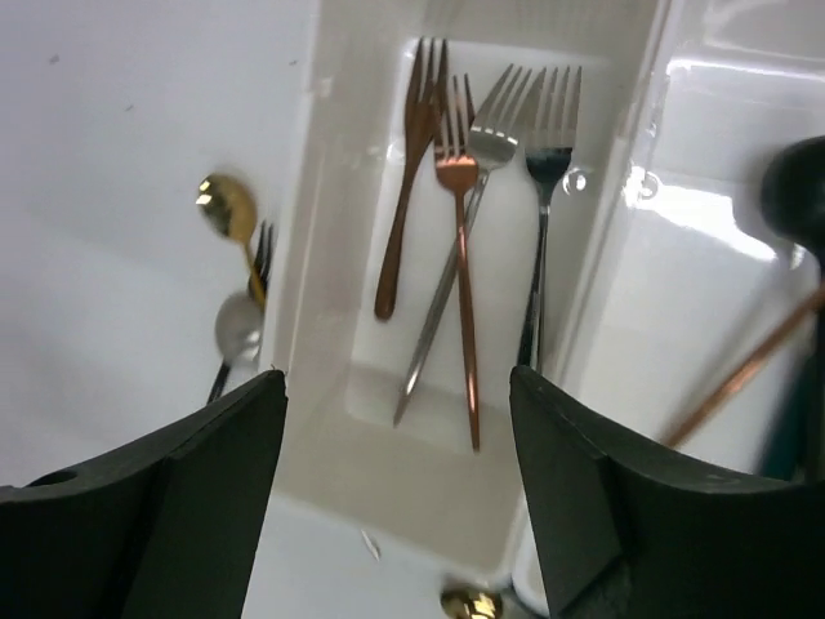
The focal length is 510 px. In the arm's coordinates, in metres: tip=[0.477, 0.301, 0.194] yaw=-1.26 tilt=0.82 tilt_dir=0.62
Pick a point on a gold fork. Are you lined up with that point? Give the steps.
Gold fork: pixel (456, 168)
Going straight down, the gripper lands at: (492, 318)
Offset right in the picture ≈ -0.018 m
Offset up in the picture ≈ 0.086 m
Picture right, in the arm's axes = (cos(yaw), sin(yaw)) = (cos(-1.26), sin(-1.26)) = (0.306, -0.952)
Picture up, in the arm's axes = (-sin(yaw), cos(yaw)) = (0.952, 0.306)
Move = offset right · picture right + offset up · picture up = -0.018 · (0.306, -0.952) + 0.086 · (0.952, 0.306) = (0.076, 0.043) m
New position = tip + move = (0.477, 0.301) + (0.076, 0.043) = (0.553, 0.344) m
Length of the move = √(0.076² + 0.043²) = 0.087 m
Lined up (within 0.02 m)? 0.087 ≥ 0.02, so no
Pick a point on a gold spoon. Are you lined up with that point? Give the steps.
Gold spoon: pixel (224, 200)
Going straight down, the gripper lands at: (492, 318)
Offset right in the picture ≈ -0.172 m
Offset up in the picture ≈ 0.075 m
Picture right, in the arm's axes = (cos(yaw), sin(yaw)) = (cos(-1.26), sin(-1.26)) = (0.306, -0.952)
Picture up, in the arm's axes = (-sin(yaw), cos(yaw)) = (0.952, 0.306)
Move = offset right · picture right + offset up · picture up = -0.172 · (0.306, -0.952) + 0.075 · (0.952, 0.306) = (0.019, 0.187) m
New position = tip + move = (0.477, 0.301) + (0.019, 0.187) = (0.496, 0.488) m
Length of the move = √(0.019² + 0.187²) = 0.188 m
Lined up (within 0.02 m)? 0.188 ≥ 0.02, so no
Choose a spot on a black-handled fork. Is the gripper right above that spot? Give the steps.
Black-handled fork: pixel (264, 241)
Going straight down, the gripper lands at: (492, 318)
Offset right in the picture ≈ -0.155 m
Offset up in the picture ≈ 0.049 m
Picture right, in the arm's axes = (cos(yaw), sin(yaw)) = (cos(-1.26), sin(-1.26)) = (0.306, -0.952)
Picture up, in the arm's axes = (-sin(yaw), cos(yaw)) = (0.952, 0.306)
Move = offset right · picture right + offset up · picture up = -0.155 · (0.306, -0.952) + 0.049 · (0.952, 0.306) = (-0.001, 0.163) m
New position = tip + move = (0.477, 0.301) + (-0.001, 0.163) = (0.476, 0.464) m
Length of the move = √((-0.001)² + 0.163²) = 0.163 m
Lined up (within 0.02 m)? 0.163 ≥ 0.02, so no
